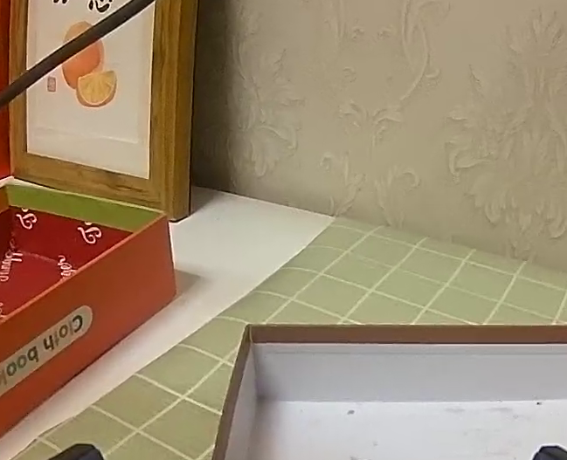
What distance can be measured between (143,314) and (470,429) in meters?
0.204

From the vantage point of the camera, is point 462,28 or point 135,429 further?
point 462,28

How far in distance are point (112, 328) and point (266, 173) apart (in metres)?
0.249

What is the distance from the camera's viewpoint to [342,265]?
42.8 cm

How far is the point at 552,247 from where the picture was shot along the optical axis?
447mm

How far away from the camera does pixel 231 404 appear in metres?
0.256

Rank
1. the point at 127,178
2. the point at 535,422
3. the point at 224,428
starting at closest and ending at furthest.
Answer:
the point at 224,428
the point at 535,422
the point at 127,178

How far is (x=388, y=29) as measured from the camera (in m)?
0.461

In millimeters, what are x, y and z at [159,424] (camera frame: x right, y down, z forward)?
(-61, 94, 304)

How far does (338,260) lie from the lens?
1.428 feet

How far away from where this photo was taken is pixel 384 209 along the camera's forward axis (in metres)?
0.516

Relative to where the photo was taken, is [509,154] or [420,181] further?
[420,181]

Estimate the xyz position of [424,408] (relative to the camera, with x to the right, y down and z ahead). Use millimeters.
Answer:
(68, 86, 302)

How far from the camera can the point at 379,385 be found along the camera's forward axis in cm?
30.5

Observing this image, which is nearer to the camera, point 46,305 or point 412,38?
point 46,305

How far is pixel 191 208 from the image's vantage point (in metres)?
0.554

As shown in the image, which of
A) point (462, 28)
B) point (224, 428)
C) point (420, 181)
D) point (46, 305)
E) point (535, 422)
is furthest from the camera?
point (420, 181)

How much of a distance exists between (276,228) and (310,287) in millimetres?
105

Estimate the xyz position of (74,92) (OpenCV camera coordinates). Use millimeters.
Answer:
(-193, -130, 573)

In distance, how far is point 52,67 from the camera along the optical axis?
0.292m

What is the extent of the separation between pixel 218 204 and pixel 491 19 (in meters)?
0.272

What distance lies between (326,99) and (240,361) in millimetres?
286

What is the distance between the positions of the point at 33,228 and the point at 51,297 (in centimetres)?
17.0
